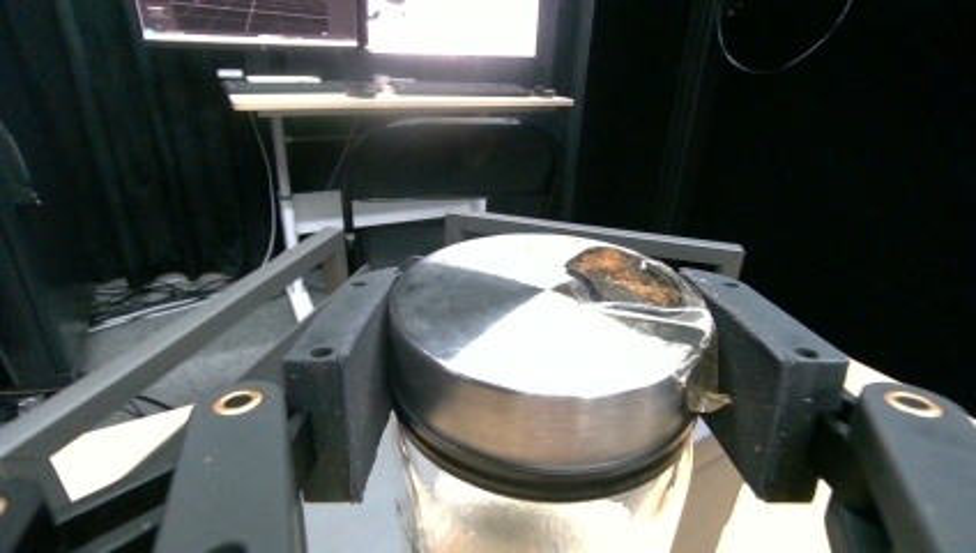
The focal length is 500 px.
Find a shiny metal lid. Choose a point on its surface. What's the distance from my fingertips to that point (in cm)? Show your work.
Where the fingertips would meet: at (530, 310), depth ≈ 11.4 cm
Shiny metal lid: at (551, 328), depth ≈ 7.9 cm
Forward = object depth - fingertip depth = 7.9 - 11.4 = -3.5 cm
Right of the fingertips ≈ 0.0 cm
Down from the fingertips ≈ 0.1 cm
Total distance = √(forward² + right² + down²) = √((-3.5)² + 0.0² + 0.1²) = 3.5 cm
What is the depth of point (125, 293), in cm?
191.2
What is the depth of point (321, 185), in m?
2.009
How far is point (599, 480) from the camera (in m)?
0.072
